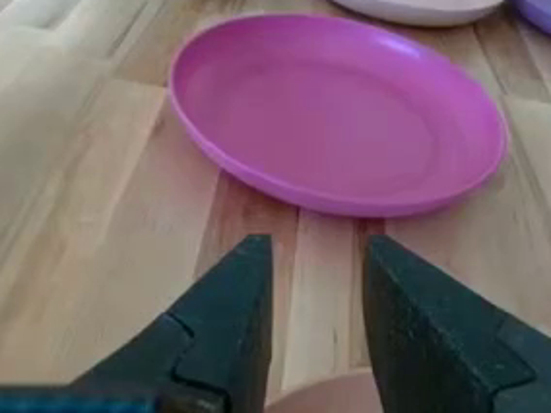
Checking the point at x=138, y=179 against the point at x=451, y=318, the farther from the camera turns out to be the point at x=138, y=179.
Checking the point at x=169, y=285 against the point at x=90, y=167, the farther from the camera turns out to be the point at x=90, y=167.
Checking the point at x=121, y=92 against the point at x=125, y=196, the farther from the camera turns out to be the point at x=121, y=92.
Along the camera's viewing axis, the point at x=245, y=76 is 40.3 centimeters out.
